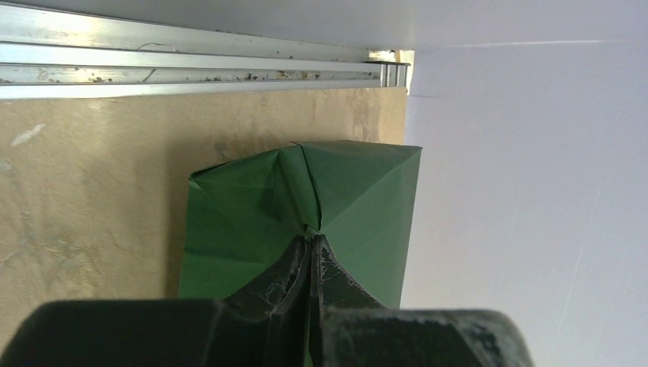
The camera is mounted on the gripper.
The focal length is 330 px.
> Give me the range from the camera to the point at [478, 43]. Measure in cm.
41.3 cm.
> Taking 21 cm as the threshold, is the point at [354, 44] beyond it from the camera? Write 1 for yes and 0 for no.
1
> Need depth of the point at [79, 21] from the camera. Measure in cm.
18.5 cm.
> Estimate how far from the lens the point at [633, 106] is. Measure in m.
0.343 m.
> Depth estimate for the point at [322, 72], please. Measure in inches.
13.6 in.
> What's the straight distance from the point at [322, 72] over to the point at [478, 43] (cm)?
21.6 cm.
